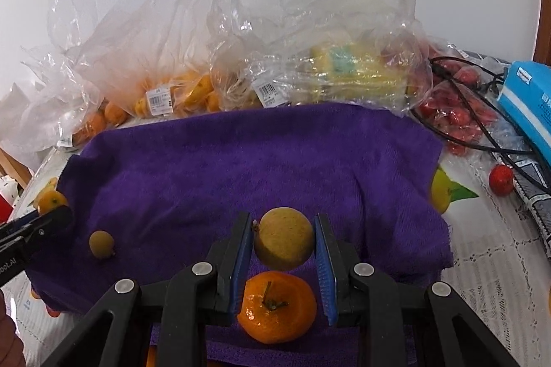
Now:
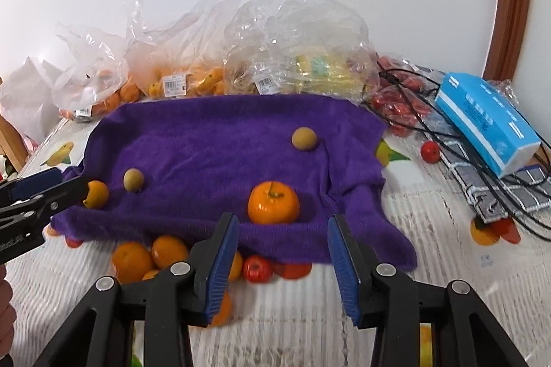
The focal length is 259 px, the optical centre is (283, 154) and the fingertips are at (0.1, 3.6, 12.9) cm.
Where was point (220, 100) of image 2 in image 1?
[210, 119]
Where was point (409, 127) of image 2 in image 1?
[473, 146]
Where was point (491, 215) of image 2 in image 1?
out of view
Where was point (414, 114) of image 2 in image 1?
[477, 123]
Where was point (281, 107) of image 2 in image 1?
[291, 124]
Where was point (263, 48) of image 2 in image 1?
[259, 40]
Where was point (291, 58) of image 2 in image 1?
[301, 52]
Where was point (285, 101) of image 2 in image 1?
[297, 114]
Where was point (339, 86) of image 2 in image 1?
[375, 90]
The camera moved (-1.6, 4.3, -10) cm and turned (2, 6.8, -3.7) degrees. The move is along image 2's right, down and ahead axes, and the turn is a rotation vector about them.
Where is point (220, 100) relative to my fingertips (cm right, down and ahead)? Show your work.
Match in image 1: (210, 119)
Lens distortion: small
With the camera's turn undone = (210, 119) rotated by (-2, -6.8, 3.7) degrees = (178, 121)
Parallax in x = 178 − 220 = -42 px
Pixels from centre = 178 − 283 = -105 px
Depth = (focal length × move right − pixels from centre × move ahead) / parallax = (259 × (-1.6) − (-105) × (-10)) / (-42) = (-414.4 − 1050) / (-42) = -1464.4 / (-42) = 34.9 cm
Right of the camera ≈ -8.8 cm
Down from the camera ≈ -7.6 cm
From the fingertips = (right, down, depth) − fingertips = (-8.8, -7.6, 34.9) − (0.1, 3.6, 12.9) = (-8.9, -11.2, 22.0) cm
Between the fingers? no
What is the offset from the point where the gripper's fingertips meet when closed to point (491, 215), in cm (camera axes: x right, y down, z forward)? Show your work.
Match in image 1: out of view, so can't triangulate
Depth by eye ≈ 19.6 cm
Right of the camera ≈ 21.3 cm
Down from the camera ≈ 6.2 cm
From the fingertips = (right, down, depth) − fingertips = (21.3, 6.2, 19.6) − (0.1, 3.6, 12.9) = (21.2, 2.6, 6.7) cm
Between the fingers? no
